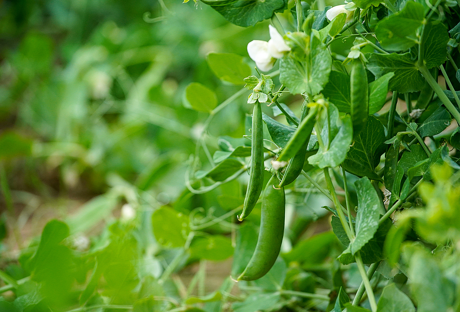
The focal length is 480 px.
**Question:** How much farther than the white pea flower at column 267, row 50 is the surface at column 50, row 232 from the camera? Answer in mm. Tell me briefly.
**Answer:** Looks like 109 mm.

**Question:** I'd like the distance from the camera to the green pea pod at column 254, row 163. Answer in mm. Tell me briefly.
**Answer:** 312 mm from the camera.

**Question:** How much distance separates the camera from the green leaf at column 366, row 213? Answer in mm. Tell me briefly.
**Answer:** Estimated at 297 mm.

**Question:** How far from the camera would you say the surface at column 295, row 48 is? Answer in mm. Tell me briefly.
**Answer:** Close to 283 mm.

